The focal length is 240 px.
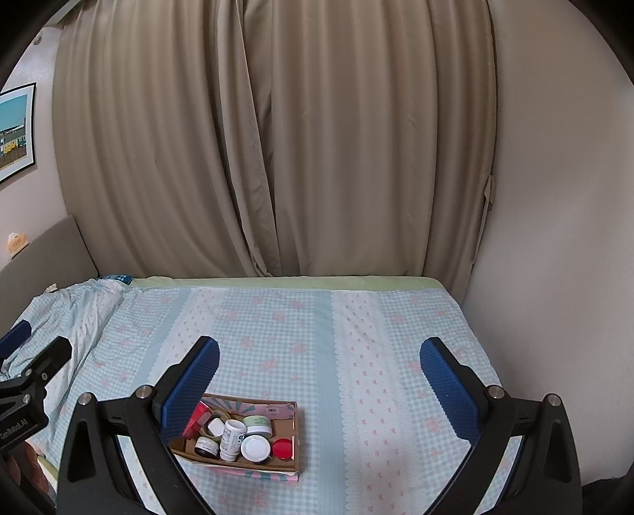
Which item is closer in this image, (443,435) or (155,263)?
(443,435)

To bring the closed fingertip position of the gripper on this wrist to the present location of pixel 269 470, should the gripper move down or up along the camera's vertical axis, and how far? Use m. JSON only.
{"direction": "down", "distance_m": 0.372}

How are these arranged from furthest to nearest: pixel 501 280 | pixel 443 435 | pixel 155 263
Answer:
pixel 155 263 > pixel 501 280 > pixel 443 435

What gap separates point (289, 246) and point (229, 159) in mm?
435

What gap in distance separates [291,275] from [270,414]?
26.67 inches

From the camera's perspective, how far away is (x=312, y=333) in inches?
30.32

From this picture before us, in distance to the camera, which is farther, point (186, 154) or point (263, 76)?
point (186, 154)

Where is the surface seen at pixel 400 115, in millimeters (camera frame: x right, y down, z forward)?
(283, -521, 661)

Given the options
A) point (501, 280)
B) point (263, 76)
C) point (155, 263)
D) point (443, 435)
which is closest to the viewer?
point (443, 435)

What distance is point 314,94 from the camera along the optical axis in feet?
2.15

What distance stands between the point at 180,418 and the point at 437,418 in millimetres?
656

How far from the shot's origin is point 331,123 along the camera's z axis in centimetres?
68.6

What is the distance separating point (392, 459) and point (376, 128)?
94.9 centimetres

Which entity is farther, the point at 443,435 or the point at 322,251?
the point at 322,251

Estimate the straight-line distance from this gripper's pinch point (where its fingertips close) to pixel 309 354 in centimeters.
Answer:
61.4

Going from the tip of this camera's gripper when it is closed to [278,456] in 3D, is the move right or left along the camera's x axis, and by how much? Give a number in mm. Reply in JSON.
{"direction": "left", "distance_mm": 84}

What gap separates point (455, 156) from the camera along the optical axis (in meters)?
0.71

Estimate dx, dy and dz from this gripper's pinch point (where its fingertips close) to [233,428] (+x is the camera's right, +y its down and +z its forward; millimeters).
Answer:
(-181, 310, 300)

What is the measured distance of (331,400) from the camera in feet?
1.88

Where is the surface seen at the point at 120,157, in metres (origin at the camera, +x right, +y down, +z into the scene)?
(-0.884, -0.508, 0.743)

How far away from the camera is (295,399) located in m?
0.57

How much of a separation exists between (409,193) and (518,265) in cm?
48.8

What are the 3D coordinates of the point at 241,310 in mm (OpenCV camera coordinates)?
(-275, 149, 857)

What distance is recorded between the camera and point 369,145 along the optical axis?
0.72 metres

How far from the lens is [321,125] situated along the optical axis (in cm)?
70.8

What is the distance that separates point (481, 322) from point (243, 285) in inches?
40.43

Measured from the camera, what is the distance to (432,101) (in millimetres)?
602
